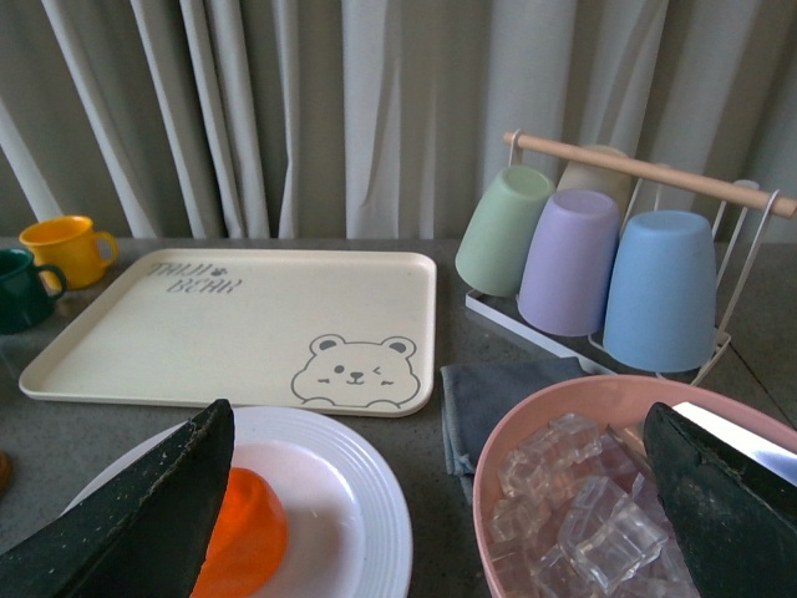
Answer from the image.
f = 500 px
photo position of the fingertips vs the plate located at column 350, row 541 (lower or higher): Higher
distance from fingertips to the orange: 8.7 inches
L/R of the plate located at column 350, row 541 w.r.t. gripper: Left
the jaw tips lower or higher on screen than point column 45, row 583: Higher
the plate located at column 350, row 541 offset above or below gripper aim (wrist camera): Down by 8.3 inches
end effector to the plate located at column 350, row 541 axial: 4.5 inches
